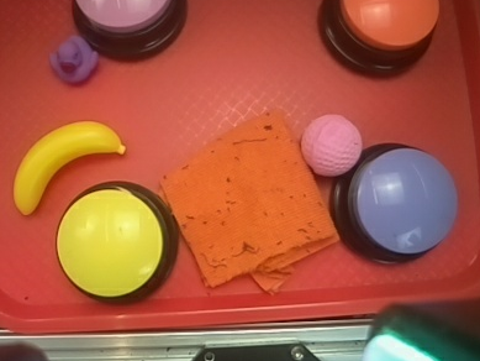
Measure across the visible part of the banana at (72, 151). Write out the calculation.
Actual size ≈ 8.1 cm
Endpoints: (14, 189), (110, 127)
Size in the image = sqrt((110 - 14)^2 + (189 - 127)^2) = 114 px
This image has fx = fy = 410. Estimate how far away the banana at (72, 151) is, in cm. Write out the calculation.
Distance from the camera = focal length * actual size / size in the image = 410 * 8.1 / 114 = 29.1 cm
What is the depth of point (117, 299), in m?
0.273
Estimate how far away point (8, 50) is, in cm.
30.4
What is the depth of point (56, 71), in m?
0.297
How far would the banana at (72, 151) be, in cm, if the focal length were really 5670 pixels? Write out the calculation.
Distance from the camera = focal length * actual size / size in the image = 5670 * 8.1 / 114 = 402.9 cm
